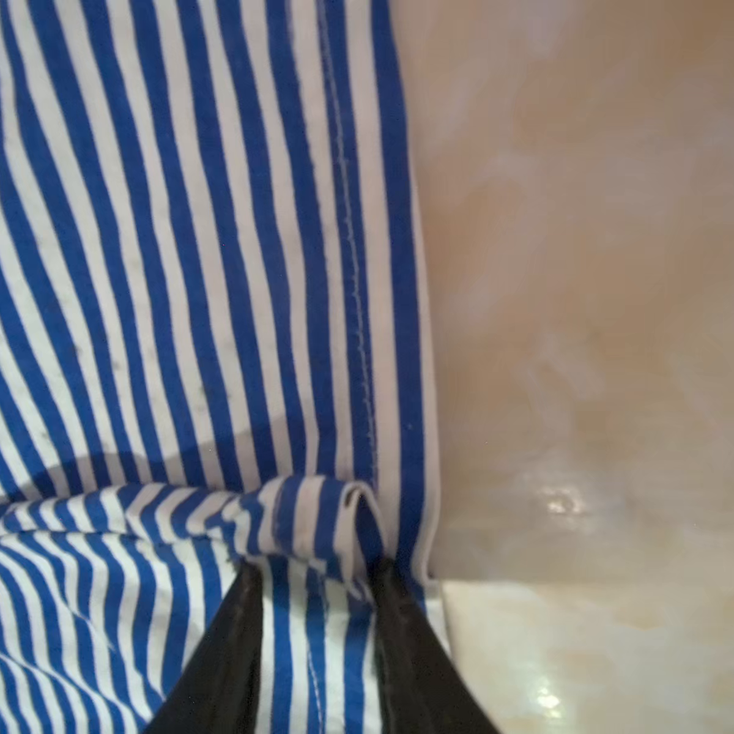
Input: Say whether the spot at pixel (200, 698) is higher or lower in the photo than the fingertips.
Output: lower
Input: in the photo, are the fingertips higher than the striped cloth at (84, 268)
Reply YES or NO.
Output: NO
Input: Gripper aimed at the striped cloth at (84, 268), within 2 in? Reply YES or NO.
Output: NO
